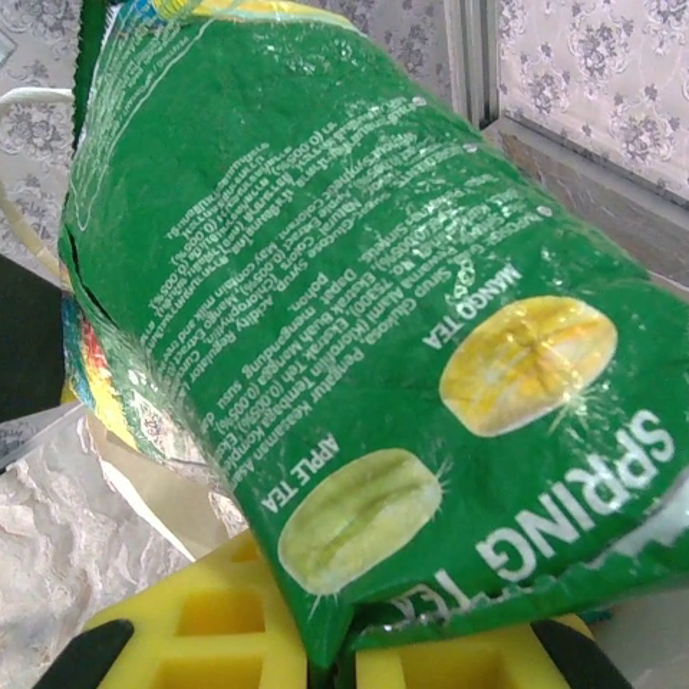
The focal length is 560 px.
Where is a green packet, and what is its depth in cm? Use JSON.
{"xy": [471, 429], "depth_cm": 5.6}
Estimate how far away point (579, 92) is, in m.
0.532
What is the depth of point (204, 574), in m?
0.074
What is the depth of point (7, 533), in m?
0.496
